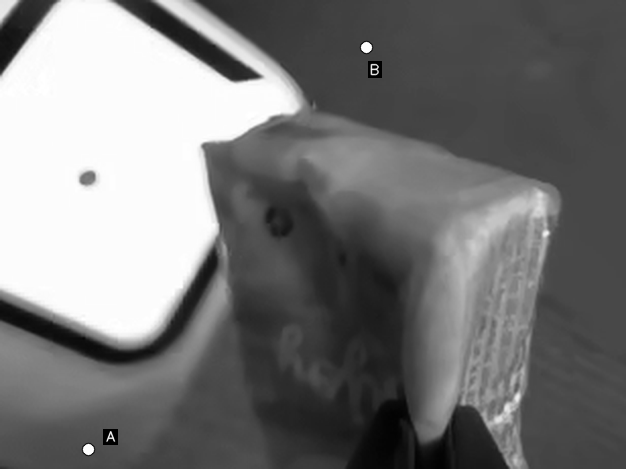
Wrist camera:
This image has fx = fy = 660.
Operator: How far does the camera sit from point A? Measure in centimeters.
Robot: 17.7cm
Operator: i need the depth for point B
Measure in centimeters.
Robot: 24.7cm
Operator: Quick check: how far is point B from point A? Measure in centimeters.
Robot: 16.0cm
